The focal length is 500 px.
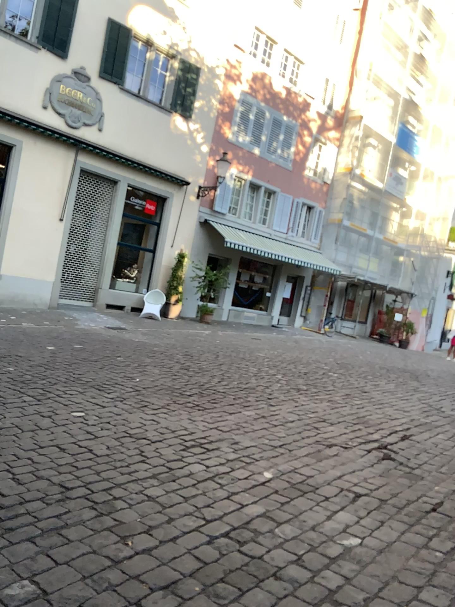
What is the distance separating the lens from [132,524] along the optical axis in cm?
251

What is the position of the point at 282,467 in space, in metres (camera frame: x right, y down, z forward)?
(0.40, 1.22, 3.56)

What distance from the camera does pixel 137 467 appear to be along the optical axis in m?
3.29

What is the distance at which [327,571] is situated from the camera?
7.40ft

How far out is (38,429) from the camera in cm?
386

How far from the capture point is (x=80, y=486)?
9.51 feet

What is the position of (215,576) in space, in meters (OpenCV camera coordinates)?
(-0.05, 1.20, 2.14)

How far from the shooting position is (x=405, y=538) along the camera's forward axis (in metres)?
2.64

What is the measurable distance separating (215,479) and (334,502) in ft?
2.47

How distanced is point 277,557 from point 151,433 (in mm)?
1907

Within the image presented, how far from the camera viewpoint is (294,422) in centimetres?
487

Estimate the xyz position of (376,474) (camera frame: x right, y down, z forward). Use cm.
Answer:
(109, 129, 362)

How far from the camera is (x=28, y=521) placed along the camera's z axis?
2422mm

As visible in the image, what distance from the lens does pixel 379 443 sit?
4.46 m
